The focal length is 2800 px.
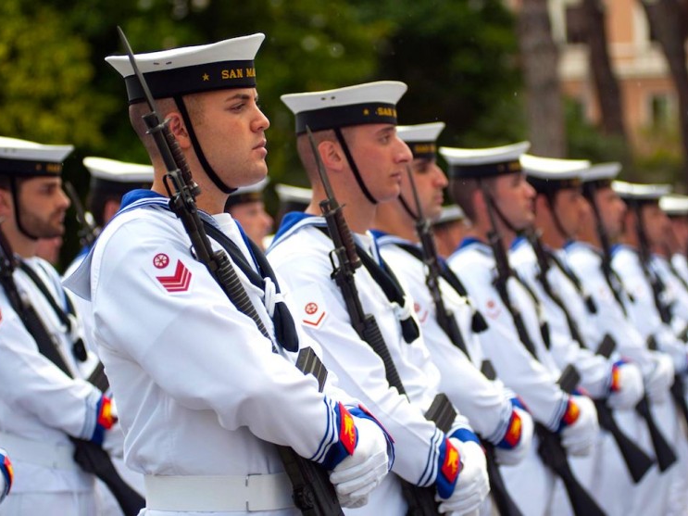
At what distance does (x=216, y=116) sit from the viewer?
752 centimetres

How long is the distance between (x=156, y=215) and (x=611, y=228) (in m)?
10.9

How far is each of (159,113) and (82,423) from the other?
12.4 feet

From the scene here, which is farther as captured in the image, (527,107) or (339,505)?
(527,107)

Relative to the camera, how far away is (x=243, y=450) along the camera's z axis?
7.12m

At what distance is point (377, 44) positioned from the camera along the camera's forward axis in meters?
51.3

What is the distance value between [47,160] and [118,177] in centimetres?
131

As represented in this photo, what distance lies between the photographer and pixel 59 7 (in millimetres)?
33610

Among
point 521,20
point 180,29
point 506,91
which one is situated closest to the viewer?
point 521,20

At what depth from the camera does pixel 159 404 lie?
7049mm

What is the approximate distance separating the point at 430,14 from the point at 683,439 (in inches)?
1464

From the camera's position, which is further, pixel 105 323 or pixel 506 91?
pixel 506 91

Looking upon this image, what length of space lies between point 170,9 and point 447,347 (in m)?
24.2

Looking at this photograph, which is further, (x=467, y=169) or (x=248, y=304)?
(x=467, y=169)

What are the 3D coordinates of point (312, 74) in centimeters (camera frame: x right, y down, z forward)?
(-42, -244, 3725)

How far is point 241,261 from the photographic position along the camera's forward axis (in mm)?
7389

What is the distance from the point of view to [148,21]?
33.3m

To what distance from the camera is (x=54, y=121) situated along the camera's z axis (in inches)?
1031

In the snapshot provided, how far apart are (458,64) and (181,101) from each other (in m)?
47.8

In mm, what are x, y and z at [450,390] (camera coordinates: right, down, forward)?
(410, 509, 10791)

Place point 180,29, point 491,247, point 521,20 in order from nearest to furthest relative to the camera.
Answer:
point 491,247
point 521,20
point 180,29

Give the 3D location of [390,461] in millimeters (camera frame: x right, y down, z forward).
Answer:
(125, 550, 7579)

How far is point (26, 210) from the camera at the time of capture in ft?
39.9
